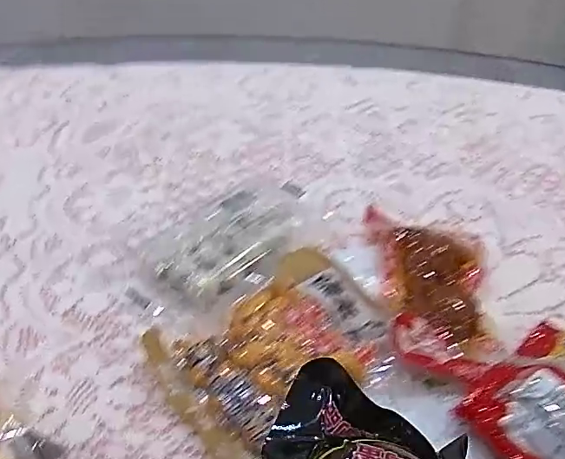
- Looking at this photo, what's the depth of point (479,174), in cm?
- 41.2 cm
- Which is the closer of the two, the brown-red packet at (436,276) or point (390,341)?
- point (390,341)
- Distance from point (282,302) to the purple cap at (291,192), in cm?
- No purple cap in view, so I can't say.
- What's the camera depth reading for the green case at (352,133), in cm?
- I can't answer that: there isn't a green case in the photo.
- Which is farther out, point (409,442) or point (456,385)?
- point (456,385)
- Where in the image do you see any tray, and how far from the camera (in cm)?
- I'd need a view that shows the tray, and this one doesn't.
